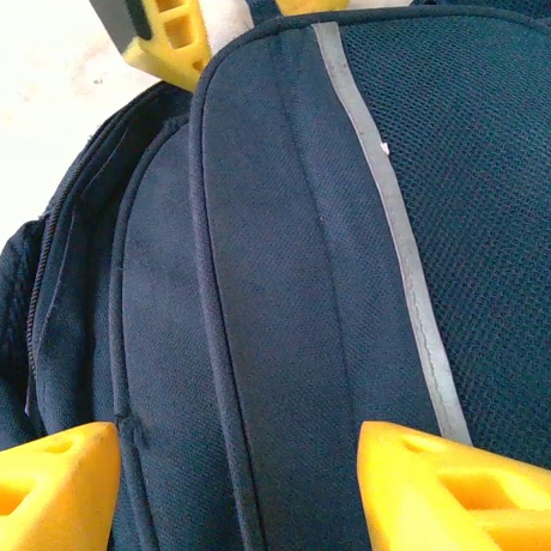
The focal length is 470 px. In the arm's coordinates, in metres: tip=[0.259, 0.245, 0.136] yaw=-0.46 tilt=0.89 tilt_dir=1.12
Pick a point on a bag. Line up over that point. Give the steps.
Bag: pixel (350, 234)
Spot straight below the gripper: (240, 455)
Offset right in the image ≈ 0.033 m
Offset up in the image ≈ 0.061 m
Image right, in the arm's axes = (cos(yaw), sin(yaw)) = (cos(-0.46), sin(-0.46)) = (0.896, -0.444)
Image up, in the arm's axes = (-sin(yaw), cos(yaw)) = (0.444, 0.896)
Move = offset right × image right + offset up × image up = 0.033 × (0.896, -0.444) + 0.061 × (0.444, 0.896) = (0.057, 0.040) m
Goal = tip + move = (0.259, 0.245) + (0.057, 0.040) = (0.316, 0.285) m
Distance to move = √(0.057² + 0.040²) = 0.070 m
Already lined up (within 0.02 m)? 0.070 ≥ 0.02, so no
